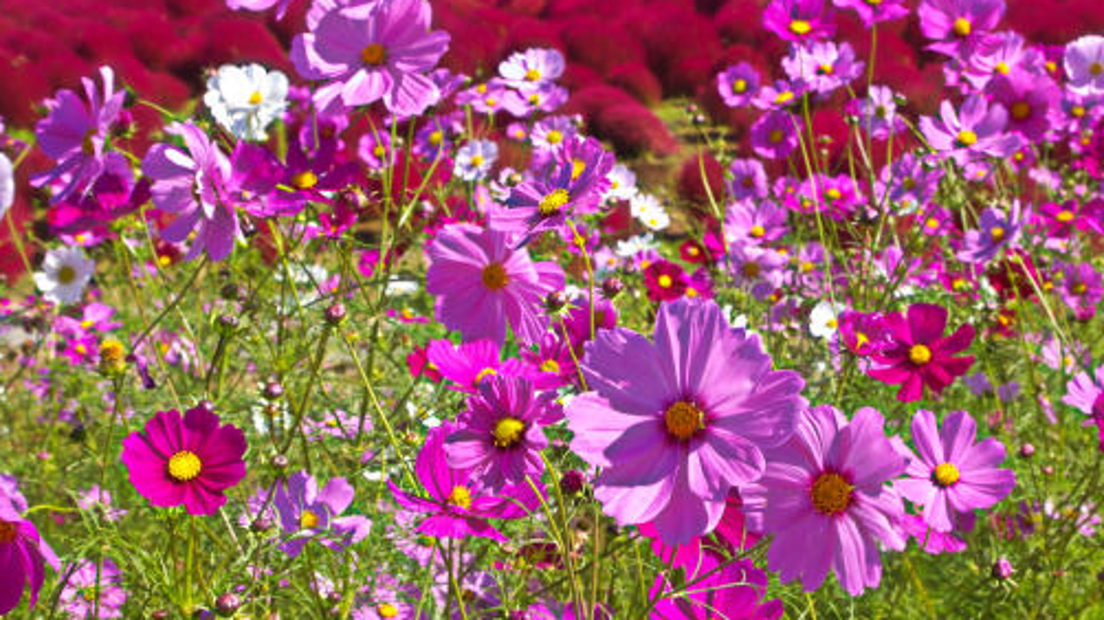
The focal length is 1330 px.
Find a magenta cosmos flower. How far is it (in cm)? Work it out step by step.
Position in the image: (680, 418)
Endpoints: (614, 517), (735, 328)
Apparent size = √((735 - 614)² + (517 - 328)²) = 224 px
Actual size ≈ 7.5 cm
Distance from the camera = focal length × actual size / apparent size = 1330 × 7.5 / 224 = 44.5 cm
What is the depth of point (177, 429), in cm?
47.4
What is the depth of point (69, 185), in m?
0.506
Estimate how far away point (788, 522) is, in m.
0.455
